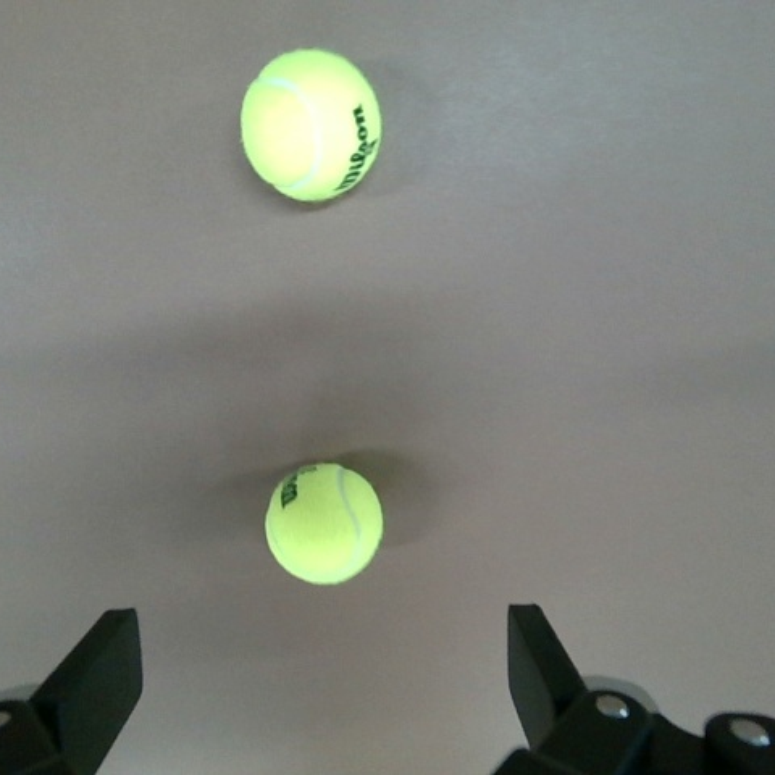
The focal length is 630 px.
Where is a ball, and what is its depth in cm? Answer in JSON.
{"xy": [309, 117], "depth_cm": 27.7}
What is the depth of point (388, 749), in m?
0.44
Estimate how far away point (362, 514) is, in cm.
34.0
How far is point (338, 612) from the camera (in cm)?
41.0
